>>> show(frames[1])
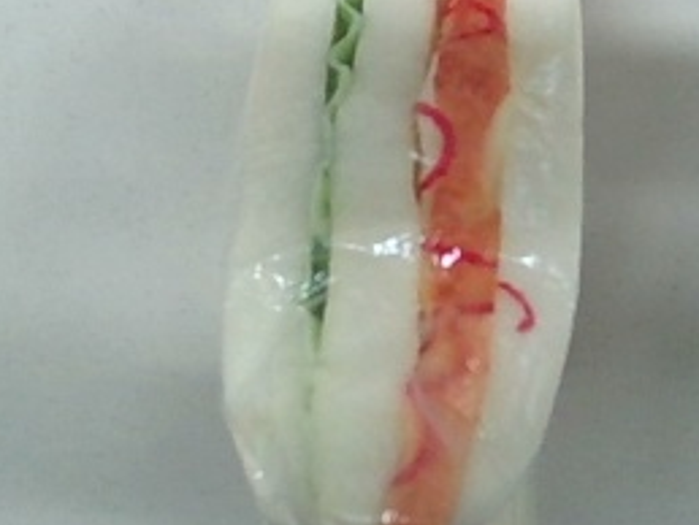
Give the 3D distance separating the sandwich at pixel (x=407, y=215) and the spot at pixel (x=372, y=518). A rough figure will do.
4 cm.

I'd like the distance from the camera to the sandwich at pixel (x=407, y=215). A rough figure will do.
13 cm.

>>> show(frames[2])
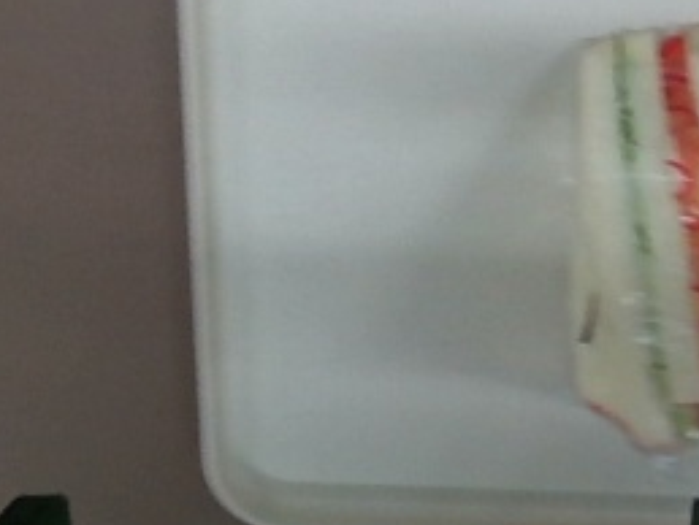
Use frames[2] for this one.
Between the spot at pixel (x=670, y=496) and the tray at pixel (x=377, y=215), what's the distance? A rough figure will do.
17 cm.

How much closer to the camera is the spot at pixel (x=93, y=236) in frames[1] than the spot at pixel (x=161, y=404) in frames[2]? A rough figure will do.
21 cm.

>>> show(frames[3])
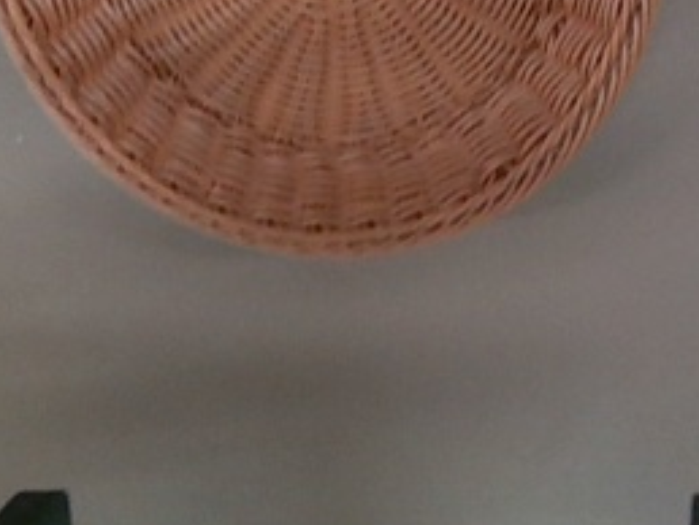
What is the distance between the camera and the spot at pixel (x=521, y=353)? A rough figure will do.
58 cm.

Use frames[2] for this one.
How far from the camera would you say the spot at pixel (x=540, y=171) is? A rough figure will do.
39 cm.

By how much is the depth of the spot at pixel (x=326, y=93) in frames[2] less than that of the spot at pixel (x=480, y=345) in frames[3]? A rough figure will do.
18 cm.

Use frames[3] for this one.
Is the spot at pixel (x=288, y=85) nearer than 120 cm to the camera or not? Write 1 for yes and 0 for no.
1

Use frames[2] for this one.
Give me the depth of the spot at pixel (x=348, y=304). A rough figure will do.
42 cm.

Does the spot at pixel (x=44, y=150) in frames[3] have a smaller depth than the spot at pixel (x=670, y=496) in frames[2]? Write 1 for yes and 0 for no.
0

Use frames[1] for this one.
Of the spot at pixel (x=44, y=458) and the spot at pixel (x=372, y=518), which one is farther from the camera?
The spot at pixel (x=44, y=458).

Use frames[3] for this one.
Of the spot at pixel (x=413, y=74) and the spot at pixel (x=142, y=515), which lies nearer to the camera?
The spot at pixel (x=413, y=74).

